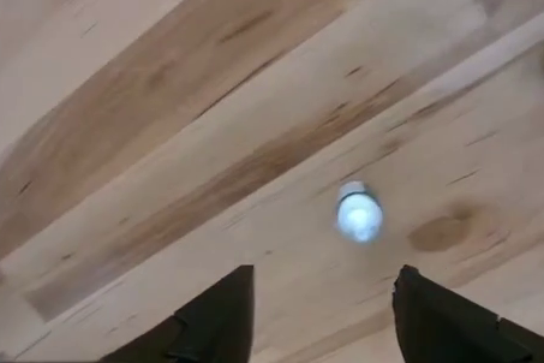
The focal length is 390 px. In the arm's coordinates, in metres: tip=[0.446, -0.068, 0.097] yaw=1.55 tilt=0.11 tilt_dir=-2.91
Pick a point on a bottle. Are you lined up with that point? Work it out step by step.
Bottle: at (359, 210)
Going straight down, the gripper lands at: (320, 216)
Offset right in the picture ≈ 0.015 m
Offset up in the picture ≈ 0.011 m
Picture right, in the arm's axes = (cos(yaw), sin(yaw)) = (cos(1.55), sin(1.55)) = (0.021, 1.000)
Picture up, in the arm's axes = (-sin(yaw), cos(yaw)) = (-1.000, 0.021)
Move = offset right × picture right + offset up × picture up = 0.015 × (0.021, 1.000) + 0.011 × (-1.000, 0.021) = (-0.011, 0.015) m
New position = tip + move = (0.446, -0.068) + (-0.011, 0.015) = (0.435, -0.053) m
Distance to move = √((-0.011)² + 0.015²) = 0.019 m
Lined up (within 0.02 m)? 0.019 < 0.02, so yes
